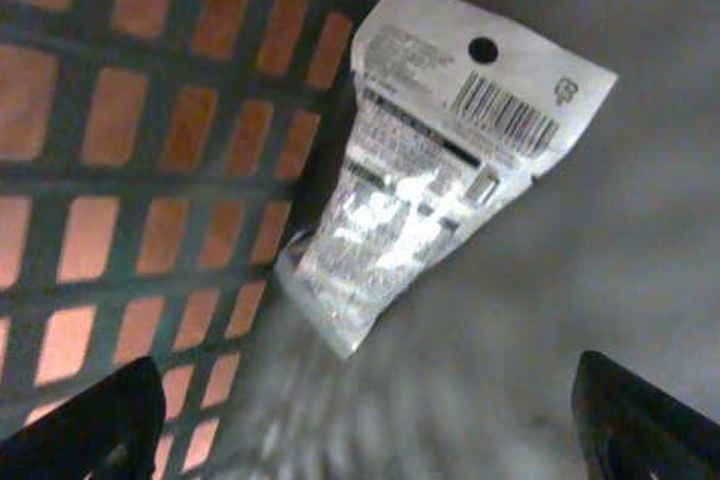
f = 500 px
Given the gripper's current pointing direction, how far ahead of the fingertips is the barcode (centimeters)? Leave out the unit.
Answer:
7.3
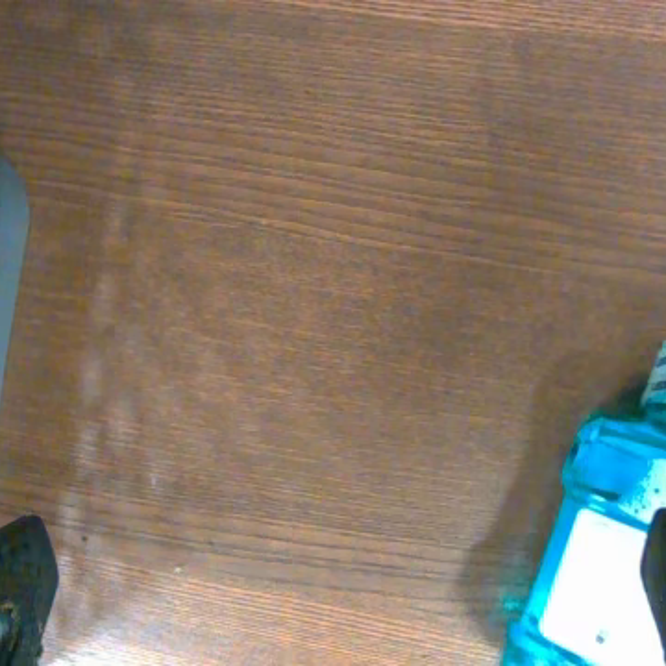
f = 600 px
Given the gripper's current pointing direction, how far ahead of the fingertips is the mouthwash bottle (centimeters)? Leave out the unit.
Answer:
12.4
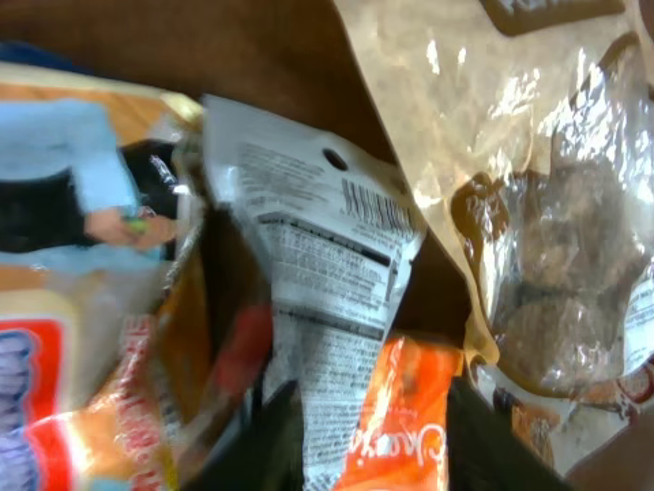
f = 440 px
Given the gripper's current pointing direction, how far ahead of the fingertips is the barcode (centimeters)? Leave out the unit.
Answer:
5.3
